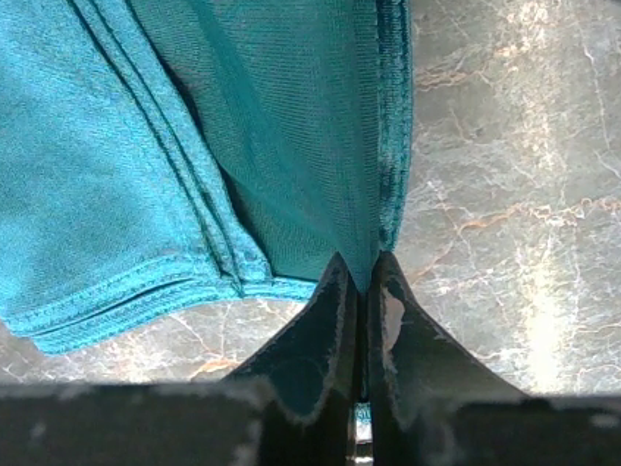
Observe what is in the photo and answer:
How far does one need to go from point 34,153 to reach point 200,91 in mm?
49

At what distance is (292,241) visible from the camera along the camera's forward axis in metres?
0.186

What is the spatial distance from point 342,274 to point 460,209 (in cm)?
6.5

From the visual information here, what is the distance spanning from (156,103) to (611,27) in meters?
0.116

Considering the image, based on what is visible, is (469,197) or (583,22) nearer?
(583,22)

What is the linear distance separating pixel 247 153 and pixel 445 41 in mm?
59

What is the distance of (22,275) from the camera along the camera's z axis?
196 millimetres

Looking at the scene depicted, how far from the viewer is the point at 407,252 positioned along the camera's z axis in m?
0.190

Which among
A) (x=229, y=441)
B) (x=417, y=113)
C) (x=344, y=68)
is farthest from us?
(x=417, y=113)

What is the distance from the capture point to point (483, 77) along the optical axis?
15.7 centimetres

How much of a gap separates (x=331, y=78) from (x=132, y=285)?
0.306 ft

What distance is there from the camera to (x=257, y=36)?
148 mm

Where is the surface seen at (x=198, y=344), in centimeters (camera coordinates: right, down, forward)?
(-3.6, 3.6, 21.7)

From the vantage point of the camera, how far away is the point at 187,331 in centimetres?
21.4

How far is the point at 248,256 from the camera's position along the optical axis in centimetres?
18.8

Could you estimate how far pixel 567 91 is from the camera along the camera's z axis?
0.157m

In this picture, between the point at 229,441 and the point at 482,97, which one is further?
the point at 482,97

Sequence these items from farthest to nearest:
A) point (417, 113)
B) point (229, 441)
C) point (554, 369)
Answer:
point (554, 369) > point (417, 113) > point (229, 441)

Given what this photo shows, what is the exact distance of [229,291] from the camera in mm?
197

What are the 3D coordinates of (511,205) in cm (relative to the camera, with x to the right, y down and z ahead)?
(5.8, -0.8, 17.8)

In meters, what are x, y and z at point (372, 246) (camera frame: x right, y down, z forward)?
(0.014, 0.003, 0.142)
